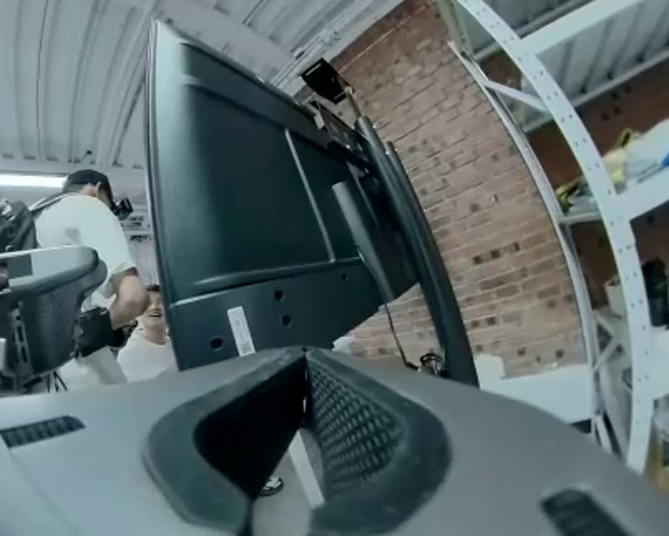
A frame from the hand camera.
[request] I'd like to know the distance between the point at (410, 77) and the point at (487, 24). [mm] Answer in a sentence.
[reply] The straight-line distance between the point at (410, 77) and the point at (487, 24) is 833 millimetres.
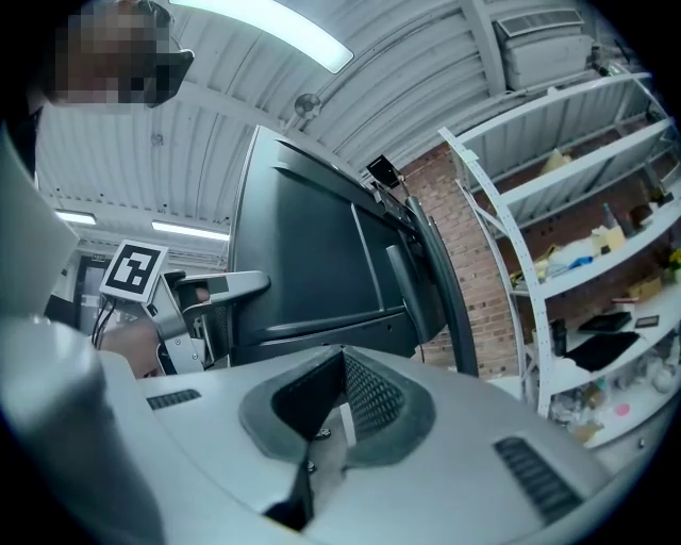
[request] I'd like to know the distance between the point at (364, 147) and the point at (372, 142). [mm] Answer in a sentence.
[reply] The straight-line distance between the point at (364, 147) and the point at (372, 142) is 117 millimetres.
